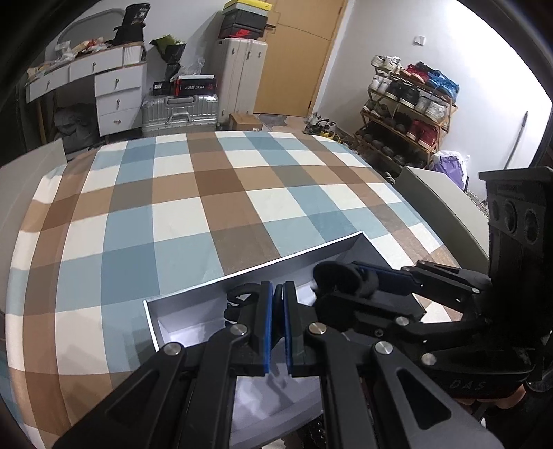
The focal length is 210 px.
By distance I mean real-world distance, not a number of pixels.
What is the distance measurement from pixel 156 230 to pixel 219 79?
4.767ft

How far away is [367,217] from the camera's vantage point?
0.317 m

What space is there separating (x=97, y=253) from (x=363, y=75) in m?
2.253

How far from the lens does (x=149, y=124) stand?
3.102 ft

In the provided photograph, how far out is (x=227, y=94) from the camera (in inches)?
47.20

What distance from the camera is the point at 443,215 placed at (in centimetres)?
35.8

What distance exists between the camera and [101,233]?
0.184 m

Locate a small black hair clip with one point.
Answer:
[238, 298]

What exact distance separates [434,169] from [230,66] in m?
1.484

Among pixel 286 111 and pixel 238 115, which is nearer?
pixel 238 115

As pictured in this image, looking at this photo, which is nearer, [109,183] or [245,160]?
[109,183]

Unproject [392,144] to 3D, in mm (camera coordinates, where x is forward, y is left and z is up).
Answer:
(1303, -856, 672)

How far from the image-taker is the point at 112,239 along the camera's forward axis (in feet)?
0.604

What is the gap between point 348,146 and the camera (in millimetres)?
1628

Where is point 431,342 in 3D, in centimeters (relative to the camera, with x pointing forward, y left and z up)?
(7.2, -7.3, -5.1)

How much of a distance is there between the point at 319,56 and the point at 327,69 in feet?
0.614

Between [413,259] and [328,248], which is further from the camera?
[413,259]

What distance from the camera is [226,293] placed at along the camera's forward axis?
0.138 m
